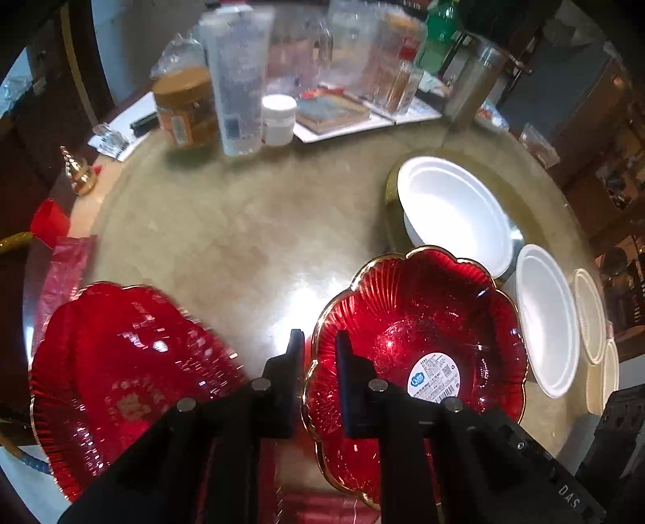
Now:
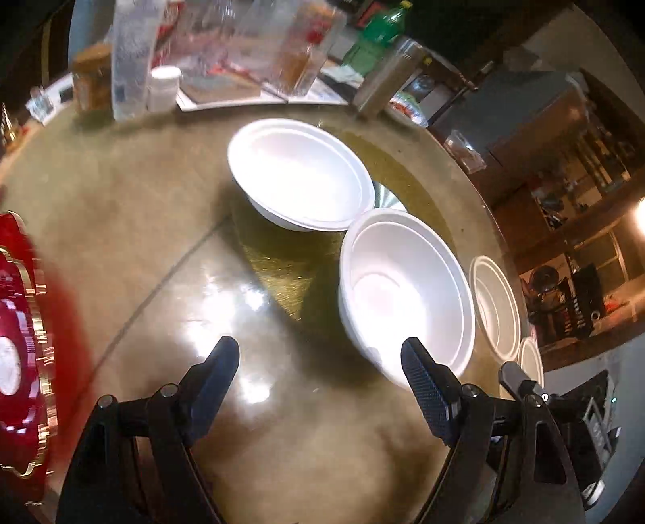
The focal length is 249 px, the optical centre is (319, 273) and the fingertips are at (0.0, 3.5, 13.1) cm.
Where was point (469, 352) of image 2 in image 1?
[574, 367]
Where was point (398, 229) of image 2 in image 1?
[530, 261]
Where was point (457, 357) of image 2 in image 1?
[566, 374]
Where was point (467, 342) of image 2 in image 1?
[573, 360]
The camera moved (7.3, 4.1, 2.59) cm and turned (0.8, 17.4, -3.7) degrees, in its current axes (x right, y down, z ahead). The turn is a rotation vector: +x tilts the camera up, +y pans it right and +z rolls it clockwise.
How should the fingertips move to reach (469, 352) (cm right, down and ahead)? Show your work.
Match in image 1: (574, 367)
Lens distortion: too large to triangulate
Depth ~ 17.2 cm
Right of the camera ~ 12.4 cm
Down from the camera ~ 6.6 cm
Offset = (right, down, depth) - fingertips = (12.4, 6.6, 17.2) - (0.0, 3.5, 13.1) = (12.4, 3.1, 4.1) cm
Between the fingers? no
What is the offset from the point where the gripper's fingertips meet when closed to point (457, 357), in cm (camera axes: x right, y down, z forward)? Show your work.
Match in image 1: (566, 374)
Lens distortion: too large to triangulate
Depth ~ 17.3 cm
Right of the camera ~ 11.3 cm
Down from the camera ~ 6.9 cm
Offset = (right, down, depth) - fingertips = (11.3, 6.9, 17.3) - (0.0, 3.5, 13.1) = (11.3, 3.4, 4.2) cm
Between the fingers? no
